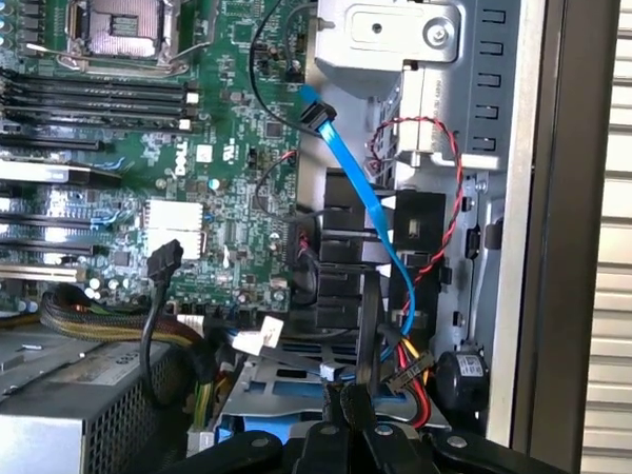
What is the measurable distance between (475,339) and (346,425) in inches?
5.82

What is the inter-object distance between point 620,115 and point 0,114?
50.5 centimetres

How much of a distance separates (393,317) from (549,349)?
8.7 cm

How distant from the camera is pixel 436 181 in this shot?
0.251 meters

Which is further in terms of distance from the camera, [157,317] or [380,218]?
[157,317]

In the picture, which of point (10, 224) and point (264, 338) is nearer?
point (264, 338)

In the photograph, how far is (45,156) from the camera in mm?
323

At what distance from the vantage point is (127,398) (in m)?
0.229

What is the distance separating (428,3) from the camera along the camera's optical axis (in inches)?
9.81

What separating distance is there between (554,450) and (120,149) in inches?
13.47

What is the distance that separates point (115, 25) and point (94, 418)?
0.953 ft

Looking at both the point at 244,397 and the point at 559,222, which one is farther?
the point at 244,397

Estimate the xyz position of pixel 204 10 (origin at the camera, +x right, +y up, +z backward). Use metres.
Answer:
(-0.088, 0.180, -0.327)

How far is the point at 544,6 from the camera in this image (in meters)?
0.182

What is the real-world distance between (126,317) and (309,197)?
0.533ft

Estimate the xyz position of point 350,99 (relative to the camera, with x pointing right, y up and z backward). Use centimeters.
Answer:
(2.8, 11.2, -34.0)

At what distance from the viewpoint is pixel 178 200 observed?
330 mm

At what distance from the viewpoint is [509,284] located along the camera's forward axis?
0.602ft

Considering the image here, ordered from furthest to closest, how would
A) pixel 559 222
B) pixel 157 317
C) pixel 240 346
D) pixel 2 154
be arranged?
pixel 2 154 > pixel 240 346 > pixel 157 317 > pixel 559 222

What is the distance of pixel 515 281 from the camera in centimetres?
18.3

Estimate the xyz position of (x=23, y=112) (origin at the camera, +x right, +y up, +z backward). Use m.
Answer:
(-0.217, 0.093, -0.304)

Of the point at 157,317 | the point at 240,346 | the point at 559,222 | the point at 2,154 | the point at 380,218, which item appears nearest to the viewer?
the point at 559,222

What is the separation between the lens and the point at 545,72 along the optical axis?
181mm
